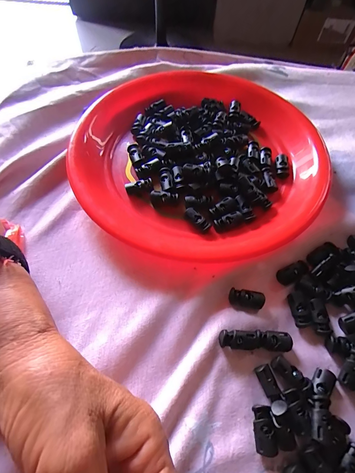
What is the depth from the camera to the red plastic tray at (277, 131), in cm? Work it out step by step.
Edge pixels: (66, 166), (331, 166)
Physical size across the view ≈ 28.5 cm
Apparent size = 331 − 66 = 265 px
Focal length ≈ 270 px
Distance = focal length × physical size ÷ apparent size = 270 × 28.5 ÷ 265 = 29.0 cm
